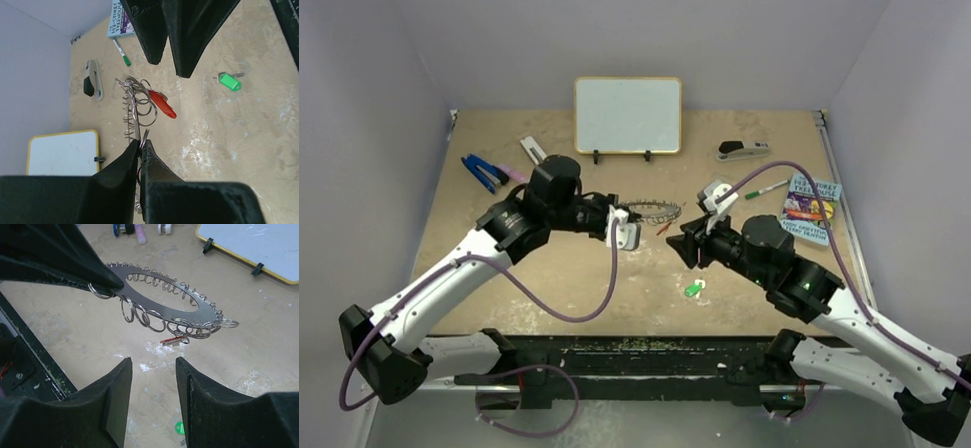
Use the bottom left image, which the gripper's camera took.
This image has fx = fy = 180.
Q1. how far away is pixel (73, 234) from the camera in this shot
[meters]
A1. 0.153 m

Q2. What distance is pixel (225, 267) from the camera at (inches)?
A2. 19.4 in

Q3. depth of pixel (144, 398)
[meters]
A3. 0.384 m

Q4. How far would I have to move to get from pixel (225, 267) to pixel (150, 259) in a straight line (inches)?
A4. 8.3 in

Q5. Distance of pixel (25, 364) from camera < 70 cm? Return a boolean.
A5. true

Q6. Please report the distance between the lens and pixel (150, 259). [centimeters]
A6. 54.1 cm

